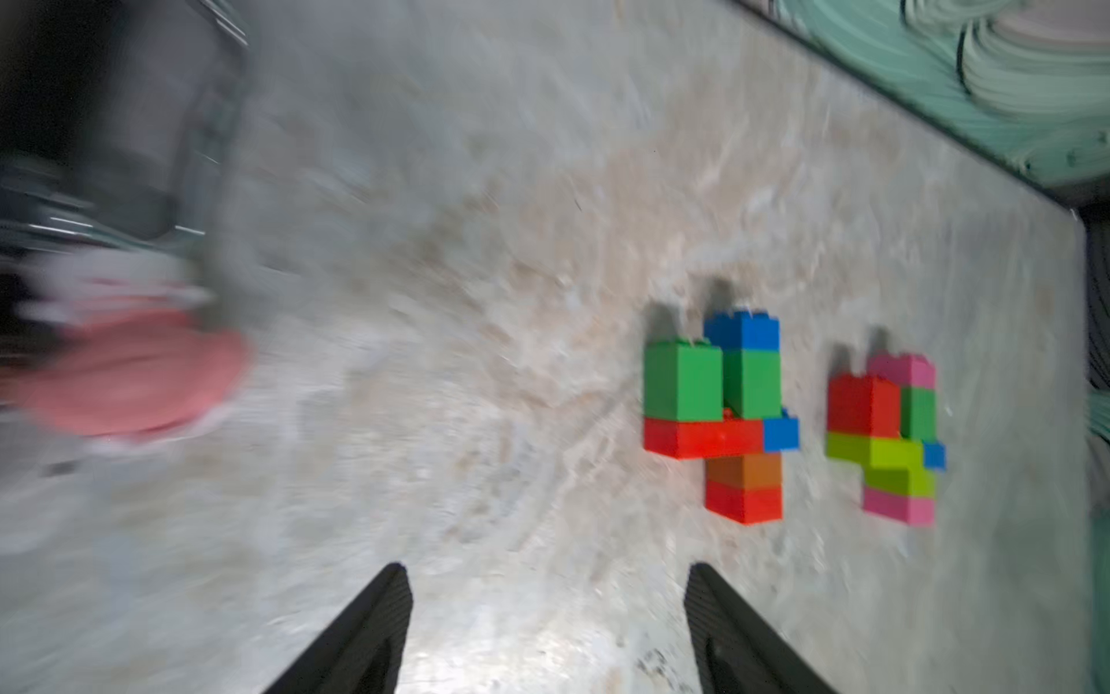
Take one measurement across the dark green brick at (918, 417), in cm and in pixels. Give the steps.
Actual span ≈ 3.7 cm
Opposite edges: (918, 388), (918, 439)
Span in pixels = 439 − 388 = 51 px
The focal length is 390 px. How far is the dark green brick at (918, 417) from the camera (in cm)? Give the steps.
Depth = focal length × actual span / span in pixels = 390 × 3.7 / 51 = 28.3 cm
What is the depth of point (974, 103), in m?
0.397
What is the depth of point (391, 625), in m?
0.084
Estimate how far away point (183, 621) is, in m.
0.156
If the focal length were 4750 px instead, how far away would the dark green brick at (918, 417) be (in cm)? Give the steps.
Depth = focal length × actual span / span in pixels = 4750 × 3.7 / 51 = 344.6 cm
